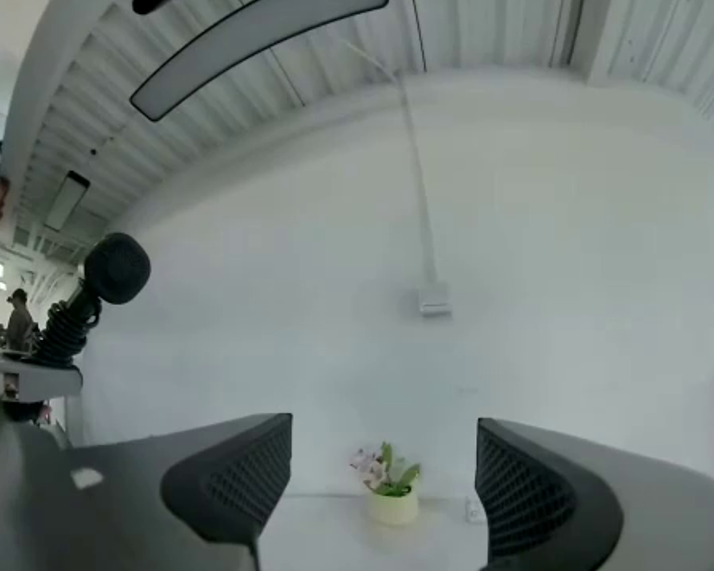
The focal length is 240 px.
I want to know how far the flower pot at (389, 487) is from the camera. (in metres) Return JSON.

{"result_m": 0.490}

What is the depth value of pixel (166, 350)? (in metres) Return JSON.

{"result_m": 1.025}

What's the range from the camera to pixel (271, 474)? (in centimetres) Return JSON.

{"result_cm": 7.0}

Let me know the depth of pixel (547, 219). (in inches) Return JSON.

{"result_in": 24.6}

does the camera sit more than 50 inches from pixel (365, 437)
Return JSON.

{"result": false}

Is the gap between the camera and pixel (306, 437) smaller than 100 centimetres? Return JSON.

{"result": true}

